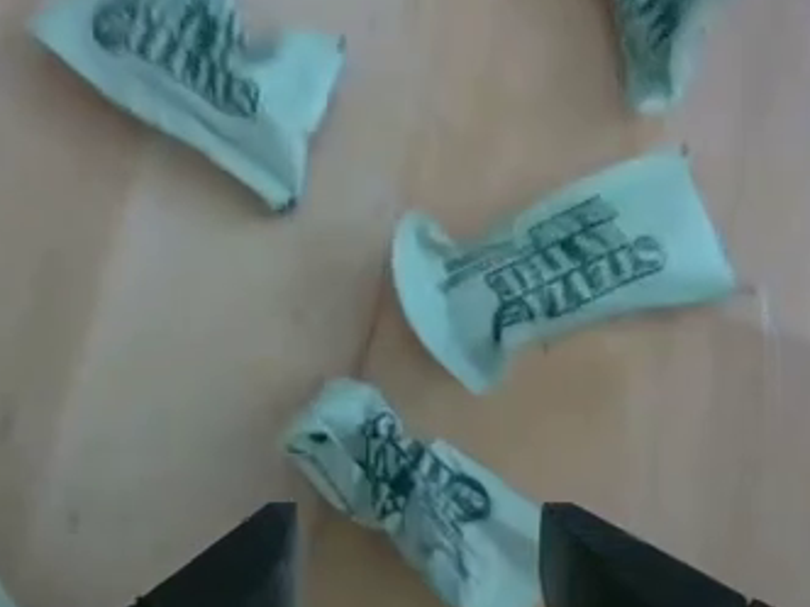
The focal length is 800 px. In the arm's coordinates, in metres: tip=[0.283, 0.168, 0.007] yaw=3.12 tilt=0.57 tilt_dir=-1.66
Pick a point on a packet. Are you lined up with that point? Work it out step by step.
Packet: pixel (401, 483)
Spot straight below the gripper: (425, 547)
Offset right in the picture: about -0.004 m
Offset up in the picture: about 0.009 m
Picture right, in the arm's axes = (cos(yaw), sin(yaw)) = (cos(3.12), sin(3.12)) = (-1.000, 0.022)
Picture up, in the arm's axes = (-sin(yaw), cos(yaw)) = (-0.022, -1.000)
Move = offset right * picture right + offset up * picture up = -0.004 * (-1.000, 0.022) + 0.009 * (-0.022, -1.000) = (0.004, -0.009) m
Goal = tip + move = (0.283, 0.168) + (0.004, -0.009) = (0.287, 0.159) m
Length of the move = sqrt(0.004^2 + (-0.009)^2) = 0.010 m
Lined up (within 0.02 m)? 0.010 < 0.02, so yes
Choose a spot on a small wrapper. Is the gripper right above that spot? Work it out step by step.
Small wrapper: pixel (606, 254)
Spot straight below the gripper: (425, 547)
Offset right in the picture: about 0.032 m
Offset up in the picture: about 0.050 m
Picture right, in the arm's axes = (cos(yaw), sin(yaw)) = (cos(3.12), sin(3.12)) = (-1.000, 0.022)
Picture up, in the arm's axes = (-sin(yaw), cos(yaw)) = (-0.022, -1.000)
Move = offset right * picture right + offset up * picture up = 0.032 * (-1.000, 0.022) + 0.050 * (-0.022, -1.000) = (-0.033, -0.049) m
Goal = tip + move = (0.283, 0.168) + (-0.033, -0.049) = (0.250, 0.119) m
Length of the move = sqrt((-0.033)^2 + (-0.049)^2) = 0.059 m
Lined up (within 0.02 m)? 0.059 >= 0.02, so no
